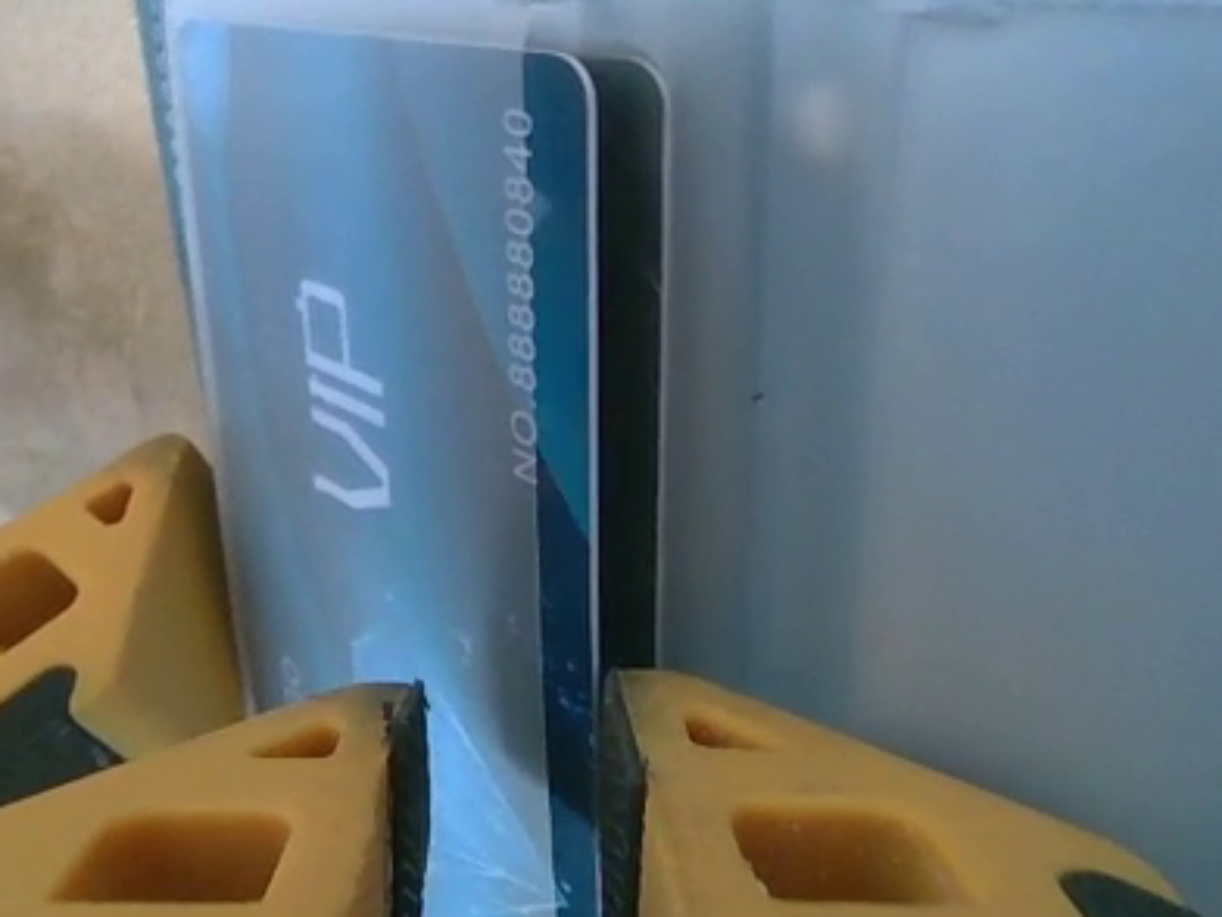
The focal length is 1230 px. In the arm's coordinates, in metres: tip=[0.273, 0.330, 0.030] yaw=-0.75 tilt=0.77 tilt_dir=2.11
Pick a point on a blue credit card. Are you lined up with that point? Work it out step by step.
Blue credit card: pixel (360, 391)
Going straight down, the gripper lands at: (549, 710)
Gap right in the picture: about -0.020 m
Gap up in the picture: about 0.021 m
Picture right, in the arm's axes = (cos(yaw), sin(yaw)) = (cos(-0.75), sin(-0.75)) = (0.732, -0.682)
Picture up, in the arm's axes = (-sin(yaw), cos(yaw)) = (0.682, 0.732)
Move = gap right * picture right + gap up * picture up = -0.020 * (0.732, -0.682) + 0.021 * (0.682, 0.732) = (0.000, 0.029) m
Goal = tip + move = (0.273, 0.330) + (0.000, 0.029) = (0.273, 0.359) m
Distance to move = sqrt(0.000^2 + 0.029^2) = 0.029 m
Lined up (within 0.02 m)? 0.029 >= 0.02, so no
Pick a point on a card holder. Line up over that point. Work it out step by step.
Card holder: pixel (1014, 329)
Going straight down, the gripper lands at: (549, 710)
Gap right in the picture: about 0.031 m
Gap up in the picture: about 0.037 m
Picture right, in the arm's axes = (cos(yaw), sin(yaw)) = (cos(-0.75), sin(-0.75)) = (0.732, -0.682)
Picture up, in the arm's axes = (-sin(yaw), cos(yaw)) = (0.682, 0.732)
Move = gap right * picture right + gap up * picture up = 0.031 * (0.732, -0.682) + 0.037 * (0.682, 0.732) = (0.048, 0.006) m
Goal = tip + move = (0.273, 0.330) + (0.048, 0.006) = (0.321, 0.336) m
Distance to move = sqrt(0.048^2 + 0.006^2) = 0.048 m
Lined up already (within 0.02 m)? 0.048 >= 0.02, so no
